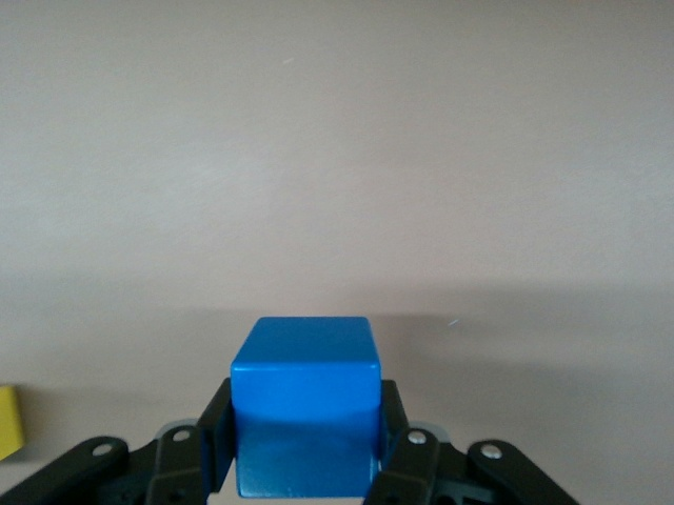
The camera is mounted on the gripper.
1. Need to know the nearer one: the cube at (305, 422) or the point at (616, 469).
Going with the cube at (305, 422).
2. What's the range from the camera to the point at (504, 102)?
That's 10.6 in.
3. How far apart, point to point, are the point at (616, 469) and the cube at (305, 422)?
roughly 10.3 in
